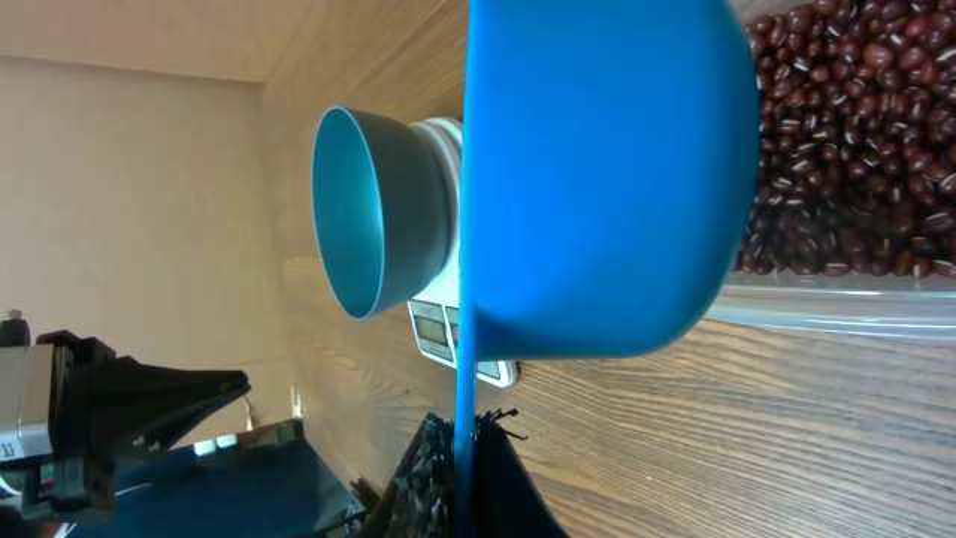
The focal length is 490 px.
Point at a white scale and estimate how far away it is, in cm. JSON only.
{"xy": [433, 307], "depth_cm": 44.8}
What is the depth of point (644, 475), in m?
0.29
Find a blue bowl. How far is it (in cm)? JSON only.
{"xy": [380, 193], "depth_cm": 30.9}
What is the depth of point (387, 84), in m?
0.53
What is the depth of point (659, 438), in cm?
27.9
